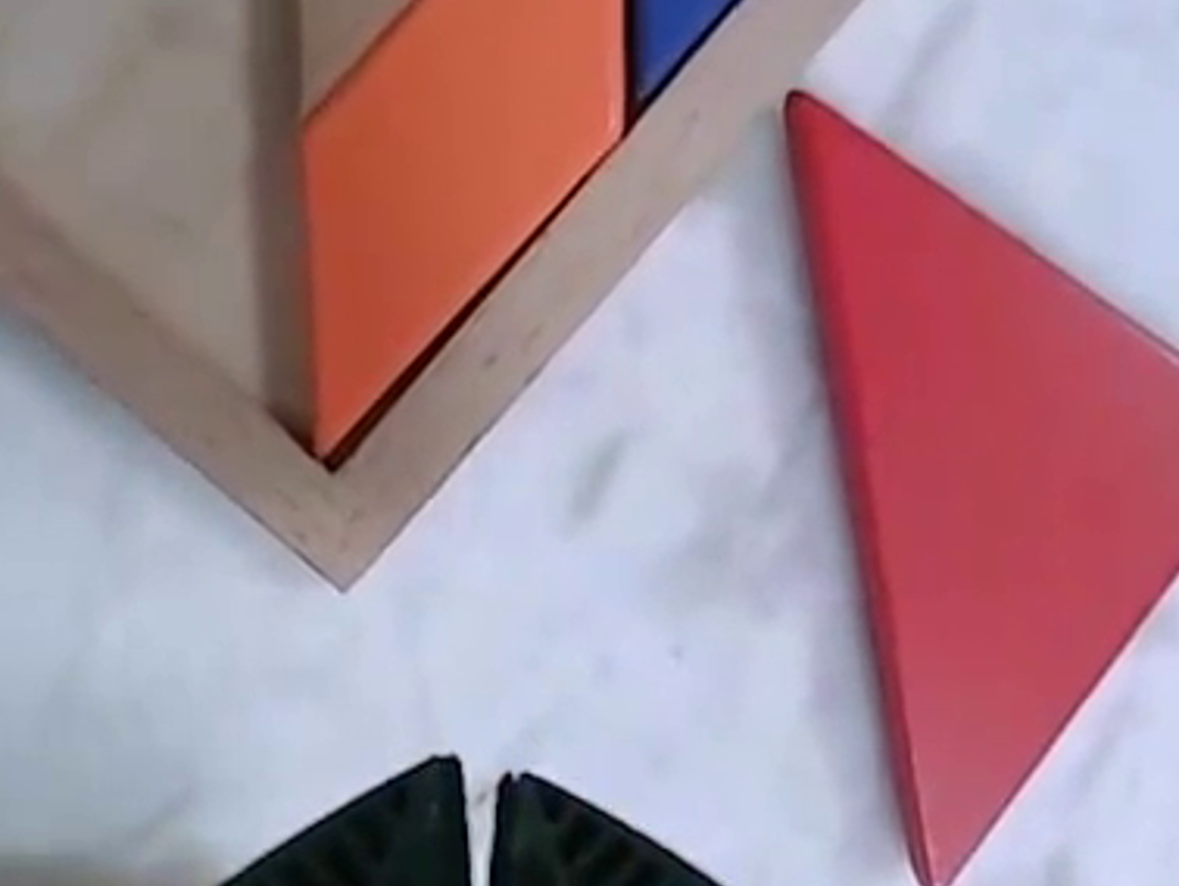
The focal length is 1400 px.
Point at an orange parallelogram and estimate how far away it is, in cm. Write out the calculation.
Location: (478, 113)
Edge pixels: (364, 59), (544, 219)
Span in the image = √((544 - 364)² + (219 - 59)²) = 241 px
Real span ≈ 2.5 cm
Depth = focal length · real span / span in the image = 1400 · 2.5 / 241 = 14.5 cm
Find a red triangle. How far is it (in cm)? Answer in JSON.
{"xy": [1040, 460], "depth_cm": 16.5}
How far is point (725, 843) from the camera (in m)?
0.181
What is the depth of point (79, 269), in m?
0.159
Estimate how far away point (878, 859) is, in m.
0.183
